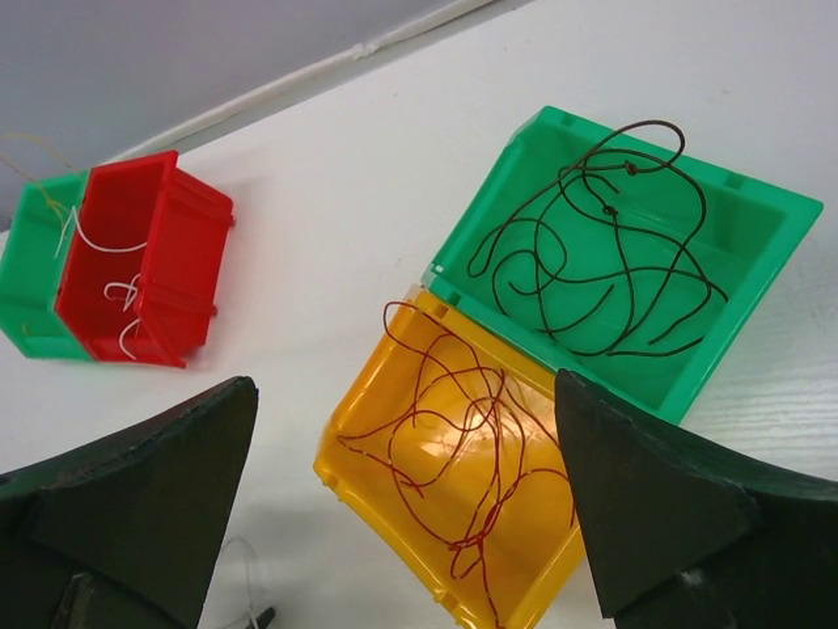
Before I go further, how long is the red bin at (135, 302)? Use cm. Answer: 19.0
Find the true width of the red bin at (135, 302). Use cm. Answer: 13.3
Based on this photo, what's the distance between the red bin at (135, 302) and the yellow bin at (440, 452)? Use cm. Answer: 26.8
